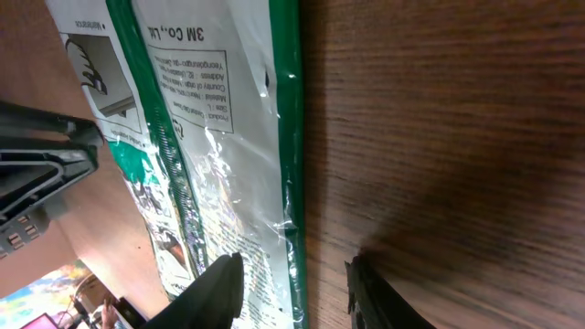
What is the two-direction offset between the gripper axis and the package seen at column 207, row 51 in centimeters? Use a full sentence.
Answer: Move 2.4 centimeters to the left and 6.5 centimeters up to align with the package seen at column 207, row 51.
